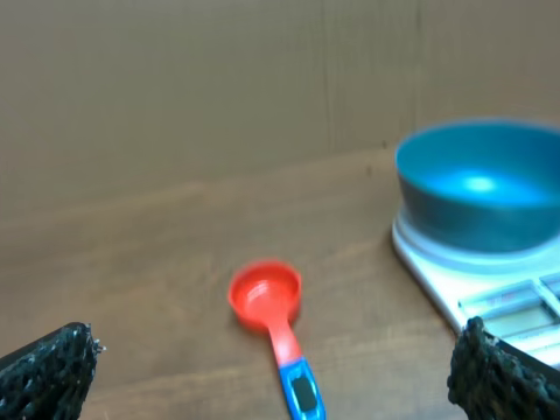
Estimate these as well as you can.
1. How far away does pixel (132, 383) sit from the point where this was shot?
30 cm.
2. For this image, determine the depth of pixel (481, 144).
40 cm.
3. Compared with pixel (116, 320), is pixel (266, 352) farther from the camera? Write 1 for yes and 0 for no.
0
